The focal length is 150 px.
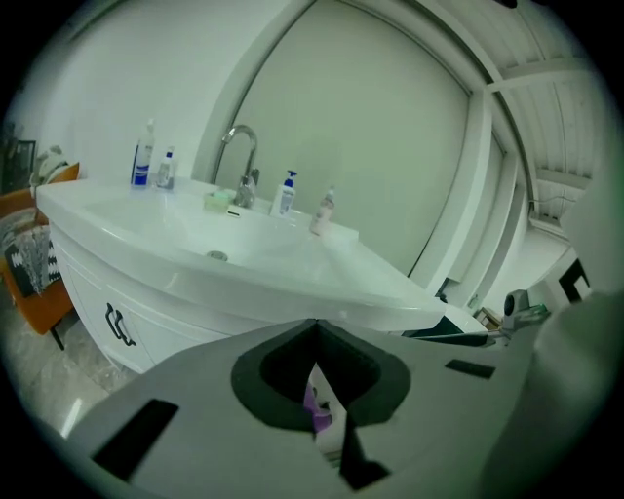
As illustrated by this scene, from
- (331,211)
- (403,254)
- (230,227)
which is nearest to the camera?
(230,227)

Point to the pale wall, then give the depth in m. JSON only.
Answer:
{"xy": [390, 128], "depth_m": 0.669}

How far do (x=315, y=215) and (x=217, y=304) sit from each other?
0.474 metres

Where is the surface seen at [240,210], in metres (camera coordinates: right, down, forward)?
(-0.246, -0.128, 0.455)

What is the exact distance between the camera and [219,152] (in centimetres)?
57.7

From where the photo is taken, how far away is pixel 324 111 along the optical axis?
0.594m

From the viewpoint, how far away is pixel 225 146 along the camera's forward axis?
1.900 ft

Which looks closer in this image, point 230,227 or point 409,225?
point 230,227

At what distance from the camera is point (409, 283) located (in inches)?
12.54

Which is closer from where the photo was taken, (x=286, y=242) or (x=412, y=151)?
(x=286, y=242)

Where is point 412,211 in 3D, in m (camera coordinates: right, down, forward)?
(0.698, -0.261, 0.904)

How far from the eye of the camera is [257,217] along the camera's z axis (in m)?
0.471

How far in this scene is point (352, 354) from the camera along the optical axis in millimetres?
60

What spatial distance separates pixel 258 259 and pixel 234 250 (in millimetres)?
89

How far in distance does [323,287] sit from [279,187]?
39.9cm

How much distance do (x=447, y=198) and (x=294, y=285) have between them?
141.0 cm

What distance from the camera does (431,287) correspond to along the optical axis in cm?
97.8

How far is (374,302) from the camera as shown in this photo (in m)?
0.172
